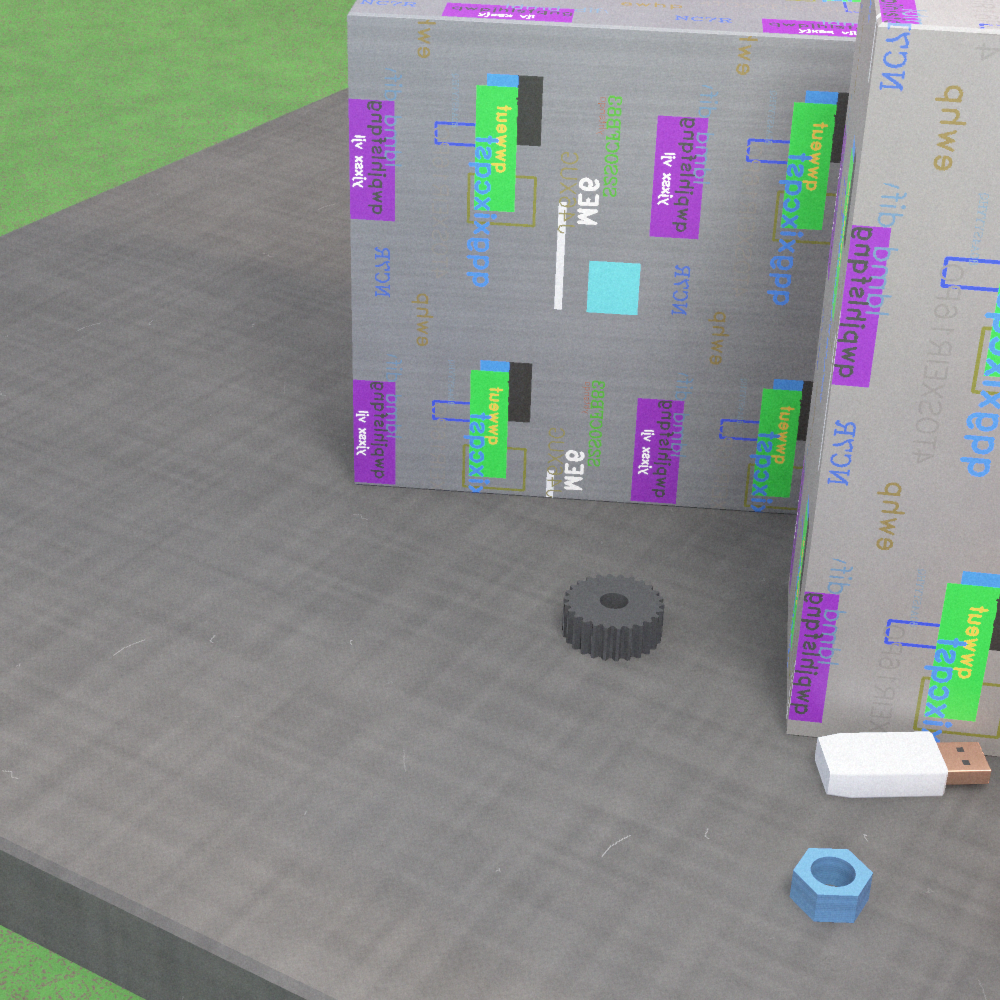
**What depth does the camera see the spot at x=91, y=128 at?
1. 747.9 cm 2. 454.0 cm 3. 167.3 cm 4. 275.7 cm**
4

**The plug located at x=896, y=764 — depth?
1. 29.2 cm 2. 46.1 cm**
2

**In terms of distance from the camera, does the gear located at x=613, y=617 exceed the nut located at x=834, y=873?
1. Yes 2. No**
1

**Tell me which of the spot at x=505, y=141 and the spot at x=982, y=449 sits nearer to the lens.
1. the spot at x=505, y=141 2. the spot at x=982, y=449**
2

